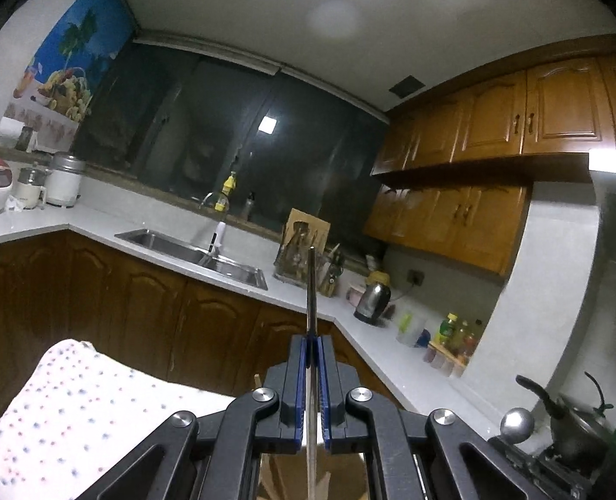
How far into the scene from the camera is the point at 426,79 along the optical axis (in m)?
1.251

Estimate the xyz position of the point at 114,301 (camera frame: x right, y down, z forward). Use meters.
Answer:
(-0.861, 0.208, 0.958)

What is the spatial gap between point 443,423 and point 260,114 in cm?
191.0

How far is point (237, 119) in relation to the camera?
1644mm

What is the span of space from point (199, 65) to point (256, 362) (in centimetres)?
202.8

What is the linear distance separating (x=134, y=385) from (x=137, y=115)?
195.0 centimetres

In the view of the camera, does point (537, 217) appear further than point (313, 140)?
No

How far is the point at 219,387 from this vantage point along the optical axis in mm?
1034

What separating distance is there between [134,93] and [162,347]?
5.948ft

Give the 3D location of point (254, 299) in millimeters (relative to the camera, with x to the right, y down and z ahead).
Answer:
(-206, 189, 1019)

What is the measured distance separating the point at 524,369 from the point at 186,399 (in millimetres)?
1060

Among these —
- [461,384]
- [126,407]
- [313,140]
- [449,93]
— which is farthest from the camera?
[313,140]

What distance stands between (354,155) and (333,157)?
6.43 inches

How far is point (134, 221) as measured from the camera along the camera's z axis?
4.817 ft

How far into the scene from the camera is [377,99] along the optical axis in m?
1.682

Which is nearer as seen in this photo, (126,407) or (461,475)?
(461,475)

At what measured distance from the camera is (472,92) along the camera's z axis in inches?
40.79

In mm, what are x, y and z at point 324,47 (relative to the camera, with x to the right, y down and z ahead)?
(95, -1228, 1292)

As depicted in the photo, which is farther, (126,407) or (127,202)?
(127,202)

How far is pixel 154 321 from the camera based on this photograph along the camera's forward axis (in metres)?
0.996

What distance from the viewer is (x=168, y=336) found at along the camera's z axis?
3.304 ft

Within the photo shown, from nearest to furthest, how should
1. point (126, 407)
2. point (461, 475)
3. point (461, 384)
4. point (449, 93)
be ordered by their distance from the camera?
point (461, 475) < point (126, 407) < point (461, 384) < point (449, 93)

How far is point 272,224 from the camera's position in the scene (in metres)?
1.741
